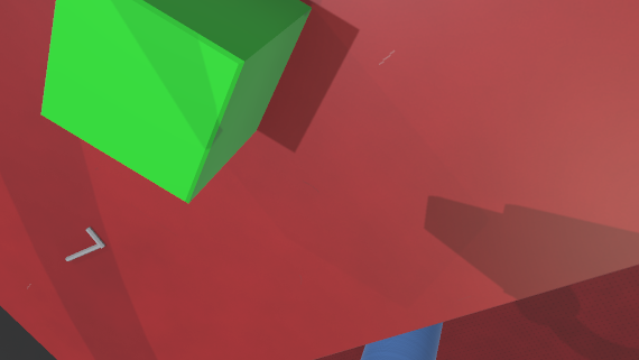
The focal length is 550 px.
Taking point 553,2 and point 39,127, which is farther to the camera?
point 39,127

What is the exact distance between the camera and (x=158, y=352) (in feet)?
1.165

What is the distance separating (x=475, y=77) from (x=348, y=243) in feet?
0.323

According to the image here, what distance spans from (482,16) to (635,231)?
0.101m

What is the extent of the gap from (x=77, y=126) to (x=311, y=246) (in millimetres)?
121

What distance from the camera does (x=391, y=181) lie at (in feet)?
0.760

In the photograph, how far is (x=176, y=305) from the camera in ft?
1.061

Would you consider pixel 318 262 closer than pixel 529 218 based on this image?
No

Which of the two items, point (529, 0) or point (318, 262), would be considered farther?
point (318, 262)

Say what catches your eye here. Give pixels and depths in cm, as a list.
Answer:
- cube [168,73]: 16.5 cm
- hex key [88,249]: 31.9 cm

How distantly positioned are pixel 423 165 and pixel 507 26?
62mm

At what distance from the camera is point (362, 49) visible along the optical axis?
0.206 meters

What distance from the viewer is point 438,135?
0.703ft

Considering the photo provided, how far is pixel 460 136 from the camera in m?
0.212

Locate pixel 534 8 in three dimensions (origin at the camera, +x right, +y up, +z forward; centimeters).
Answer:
(7.0, 5.6, 18.1)

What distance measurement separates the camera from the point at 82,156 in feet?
0.931

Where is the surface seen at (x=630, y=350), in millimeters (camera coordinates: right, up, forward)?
(703, -385, 1243)

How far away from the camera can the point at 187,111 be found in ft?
0.559
